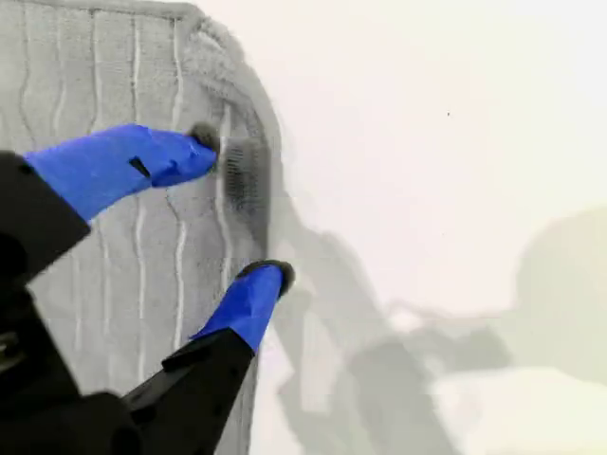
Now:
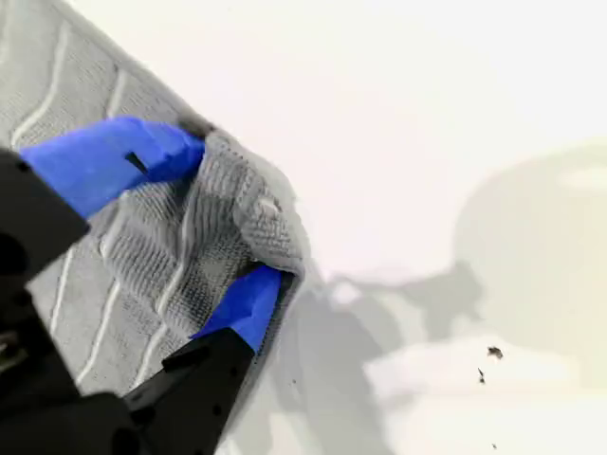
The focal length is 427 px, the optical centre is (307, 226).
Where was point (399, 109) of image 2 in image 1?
out of view
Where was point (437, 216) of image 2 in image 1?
out of view
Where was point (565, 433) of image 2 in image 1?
out of view
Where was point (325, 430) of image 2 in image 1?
out of view
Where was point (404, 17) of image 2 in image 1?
out of view
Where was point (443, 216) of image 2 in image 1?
out of view
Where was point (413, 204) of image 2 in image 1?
out of view
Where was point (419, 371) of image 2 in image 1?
out of view
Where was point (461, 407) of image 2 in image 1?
out of view
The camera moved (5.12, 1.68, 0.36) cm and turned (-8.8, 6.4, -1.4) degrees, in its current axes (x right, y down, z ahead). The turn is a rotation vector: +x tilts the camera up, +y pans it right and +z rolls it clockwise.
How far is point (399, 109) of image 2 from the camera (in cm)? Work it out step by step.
In image 1: out of view, so can't triangulate
Depth by eye ≈ 10.8 cm
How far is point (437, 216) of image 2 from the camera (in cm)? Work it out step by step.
In image 1: out of view, so can't triangulate
Depth by eye ≈ 11.5 cm
